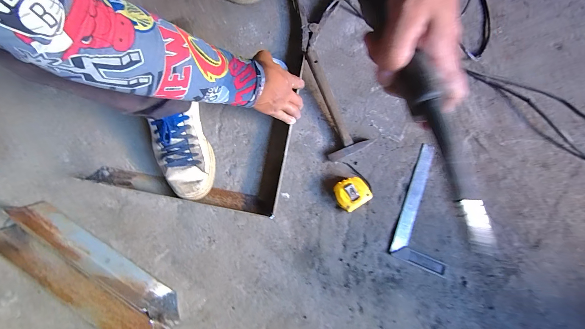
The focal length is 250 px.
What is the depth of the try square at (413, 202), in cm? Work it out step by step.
Opposite edges: (424, 143), (438, 276)
Physical size ≈ 27.0 cm
Size in the image = √((438 - 424)² + (276 - 143)²) = 134 px
Distance = focal length × physical size / size in the image = 250 × 27.0 / 134 = 50.4 cm
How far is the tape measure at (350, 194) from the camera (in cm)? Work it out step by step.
Opposite edges: (337, 202), (366, 184)
Physical size ≈ 7.0 cm
Size in the image = √((366 - 337)² + (202 - 184)²) = 34 px
Distance = focal length × physical size / size in the image = 250 × 7.0 / 34 = 51.5 cm
